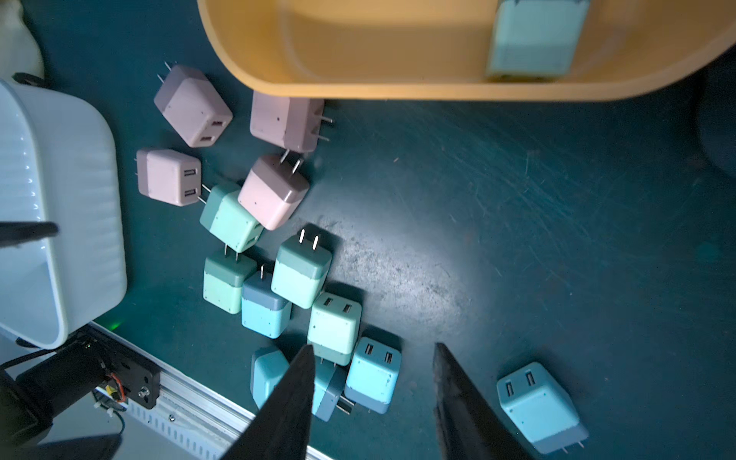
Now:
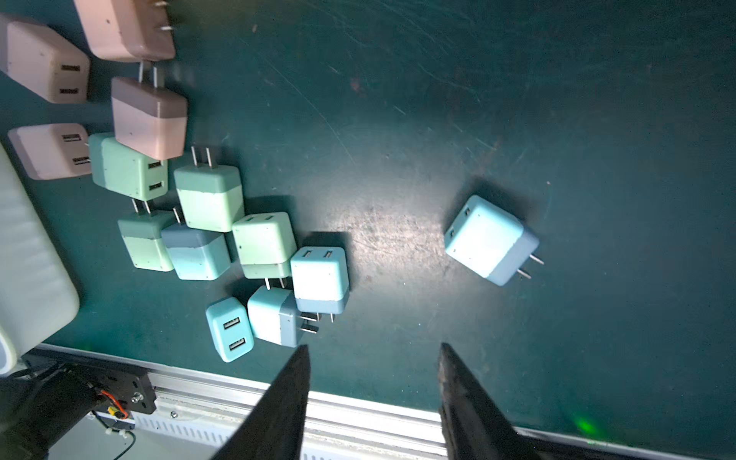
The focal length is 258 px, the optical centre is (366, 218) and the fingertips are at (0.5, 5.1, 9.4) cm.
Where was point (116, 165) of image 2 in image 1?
[228, 218]
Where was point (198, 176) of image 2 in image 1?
[302, 260]
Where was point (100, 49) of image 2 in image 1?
[258, 132]
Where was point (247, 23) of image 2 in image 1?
[391, 153]
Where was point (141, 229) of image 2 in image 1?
[226, 274]
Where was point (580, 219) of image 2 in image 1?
[625, 419]
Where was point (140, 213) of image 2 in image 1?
[226, 256]
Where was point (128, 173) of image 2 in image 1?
[236, 229]
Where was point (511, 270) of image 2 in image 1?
[557, 446]
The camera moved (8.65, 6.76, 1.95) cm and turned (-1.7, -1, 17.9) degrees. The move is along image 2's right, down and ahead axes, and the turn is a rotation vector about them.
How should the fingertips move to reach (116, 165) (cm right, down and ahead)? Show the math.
Same point in image 1: (228, 218)
Lens distortion: small
With the camera's turn undone = (228, 218) rotated by (1.7, 1, -17.9) degrees = (239, 252)
Parallax in x = 239 - 116 = 123 px
Pixels from centre = 239 - 366 = -127 px
Depth = (focal length * move right - pixels from centre * move ahead) / parallax = (258 * 8.65 - (-127) * 1.95) / 123 = (2231.7 - (-247.65)) / 123 = 2479.35 / 123 = 20.2 cm
Right of the camera ≈ -19.7 cm
Down from the camera ≈ -3.9 cm
Offset = (right, down, depth) - fingertips = (-19.7, -3.9, 20.2) - (0.5, 5.1, 9.4) = (-20.2, -9.0, 10.8) cm
If I closed now, would that point be between the fingertips? no
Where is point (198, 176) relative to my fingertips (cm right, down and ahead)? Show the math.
Same point in image 1: (302, 260)
Lens distortion: small
With the camera's turn undone = (302, 260) rotated by (1.7, 1, -17.9) degrees = (322, 269)
Parallax in x = 322 - 198 = 124 px
Pixels from centre = 322 - 366 = -44 px
Depth = (focal length * move right - pixels from centre * move ahead) / parallax = (258 * 8.65 - (-44) * 1.95) / 124 = (2231.7 - (-85.8)) / 124 = 2317.5 / 124 = 18.7 cm
Right of the camera ≈ -12.2 cm
Down from the camera ≈ -2.8 cm
Offset = (right, down, depth) - fingertips = (-12.2, -2.8, 18.7) - (0.5, 5.1, 9.4) = (-12.7, -7.9, 9.3) cm
If I closed now, would that point be between the fingertips? no
